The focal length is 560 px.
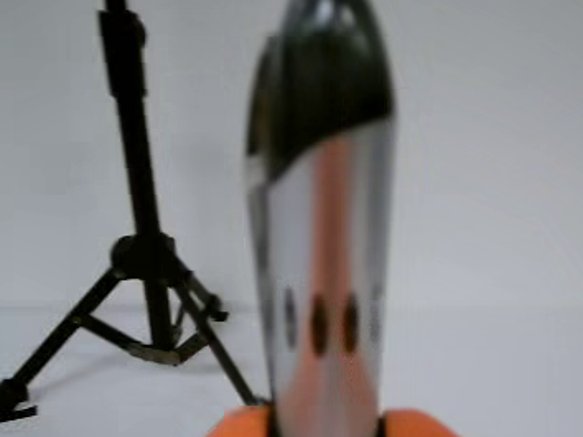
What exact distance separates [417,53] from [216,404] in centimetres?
27.7

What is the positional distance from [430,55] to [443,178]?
9.0 centimetres

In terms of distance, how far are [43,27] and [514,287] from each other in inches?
15.56

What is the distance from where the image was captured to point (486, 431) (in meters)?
0.322

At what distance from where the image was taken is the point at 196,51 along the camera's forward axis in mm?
407

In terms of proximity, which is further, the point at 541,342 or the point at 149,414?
the point at 541,342

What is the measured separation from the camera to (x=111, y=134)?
0.423 m

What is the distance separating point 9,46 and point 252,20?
16.3 cm

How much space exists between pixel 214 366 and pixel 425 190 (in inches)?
8.14

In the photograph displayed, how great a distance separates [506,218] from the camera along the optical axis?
0.438m

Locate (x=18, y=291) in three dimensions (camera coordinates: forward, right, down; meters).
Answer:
(0.454, -0.209, 0.057)

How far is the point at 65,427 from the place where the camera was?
0.334 metres

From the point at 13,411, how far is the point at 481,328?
330mm

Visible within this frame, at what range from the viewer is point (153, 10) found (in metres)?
0.401

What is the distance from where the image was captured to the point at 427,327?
0.434 meters

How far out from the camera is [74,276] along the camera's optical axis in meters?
0.451

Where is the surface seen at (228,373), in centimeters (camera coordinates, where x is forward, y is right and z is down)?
(31.7, -3.6, 8.8)

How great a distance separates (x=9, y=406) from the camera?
1.126 ft

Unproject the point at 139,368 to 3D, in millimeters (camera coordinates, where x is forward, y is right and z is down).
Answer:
(387, -104, 103)

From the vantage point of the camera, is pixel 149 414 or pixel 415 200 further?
pixel 415 200
